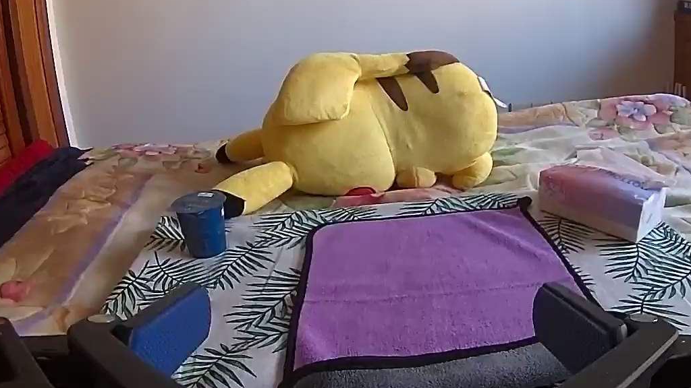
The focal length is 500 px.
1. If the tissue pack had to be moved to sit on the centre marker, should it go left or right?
left
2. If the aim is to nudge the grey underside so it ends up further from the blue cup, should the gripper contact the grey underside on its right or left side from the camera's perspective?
left
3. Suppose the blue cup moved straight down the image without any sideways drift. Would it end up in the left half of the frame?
yes
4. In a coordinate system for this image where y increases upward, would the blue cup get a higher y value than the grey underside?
yes
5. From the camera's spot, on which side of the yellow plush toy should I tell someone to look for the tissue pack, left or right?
right
